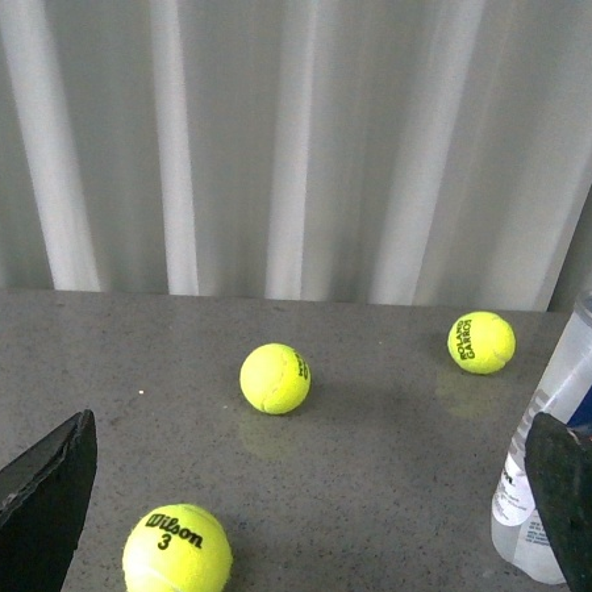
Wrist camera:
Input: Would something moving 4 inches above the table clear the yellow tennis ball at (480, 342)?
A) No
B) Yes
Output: B) Yes
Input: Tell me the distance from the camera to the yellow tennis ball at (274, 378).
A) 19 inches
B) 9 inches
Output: A) 19 inches
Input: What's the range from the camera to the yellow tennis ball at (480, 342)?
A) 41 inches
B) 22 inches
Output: B) 22 inches
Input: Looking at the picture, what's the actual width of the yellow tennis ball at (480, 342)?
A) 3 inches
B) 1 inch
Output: A) 3 inches
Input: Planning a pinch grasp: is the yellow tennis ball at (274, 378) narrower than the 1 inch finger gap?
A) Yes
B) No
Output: B) No
